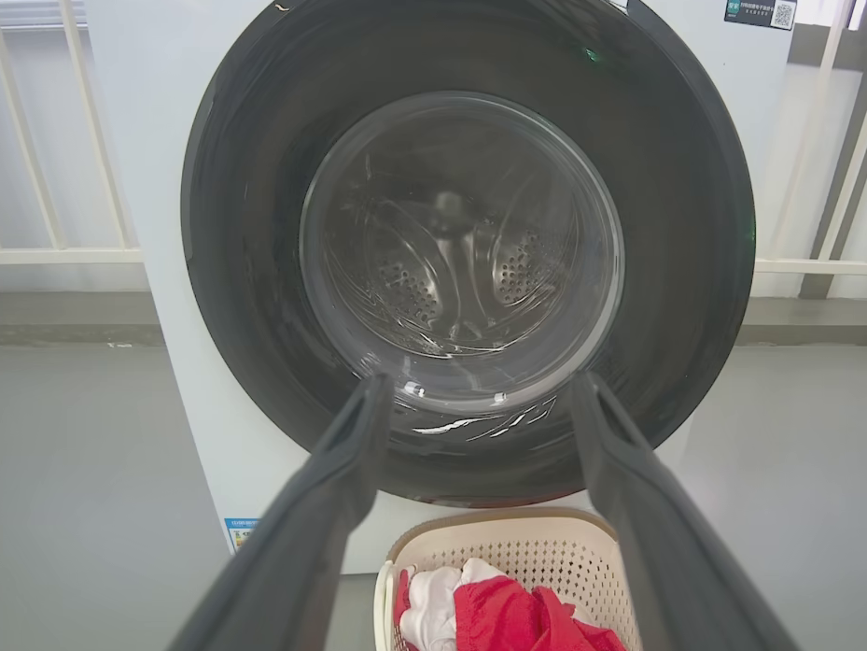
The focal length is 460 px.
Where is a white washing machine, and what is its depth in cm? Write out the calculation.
Pixel: (440, 167)
Endpoints: (149, 279), (749, 279)
Span in pixels = 749 − 149 = 600 px
Real span ≈ 55.5 cm
Depth = focal length × real span / span in pixels = 460 × 55.5 / 600 = 42.5 cm
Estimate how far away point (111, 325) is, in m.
1.242
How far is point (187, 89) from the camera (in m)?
0.366
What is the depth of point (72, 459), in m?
0.858
